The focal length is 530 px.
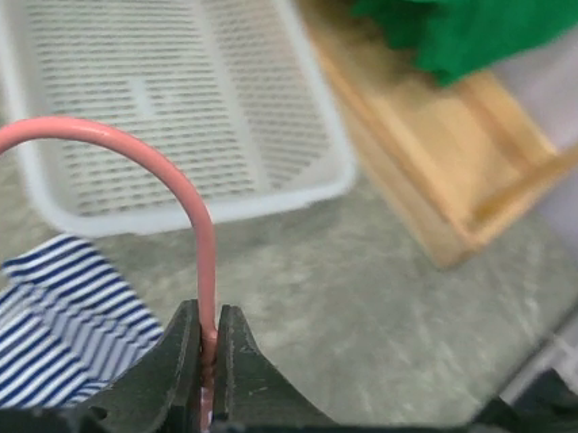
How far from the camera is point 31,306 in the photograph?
1.254 feet

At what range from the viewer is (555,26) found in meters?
0.59

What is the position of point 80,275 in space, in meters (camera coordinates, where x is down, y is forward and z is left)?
(0.047, 0.410, 0.168)

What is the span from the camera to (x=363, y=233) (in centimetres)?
57.2

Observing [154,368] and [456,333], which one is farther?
[456,333]

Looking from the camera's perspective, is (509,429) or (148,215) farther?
(509,429)

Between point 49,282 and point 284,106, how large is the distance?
265mm

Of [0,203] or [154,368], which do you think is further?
[0,203]

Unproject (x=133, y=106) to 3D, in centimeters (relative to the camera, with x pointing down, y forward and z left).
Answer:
(-10.7, 50.8, 15.1)

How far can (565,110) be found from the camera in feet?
2.25

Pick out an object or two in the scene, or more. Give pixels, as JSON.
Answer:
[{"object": "pink wire hanger", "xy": [100, 134]}]

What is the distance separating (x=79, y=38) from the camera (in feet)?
1.69

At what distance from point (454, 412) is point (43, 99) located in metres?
0.49

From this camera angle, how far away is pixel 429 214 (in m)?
0.57

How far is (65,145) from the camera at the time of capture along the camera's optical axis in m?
0.46

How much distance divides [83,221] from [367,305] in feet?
1.00

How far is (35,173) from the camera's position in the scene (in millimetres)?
336

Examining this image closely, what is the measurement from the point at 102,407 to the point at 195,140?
1.527 ft
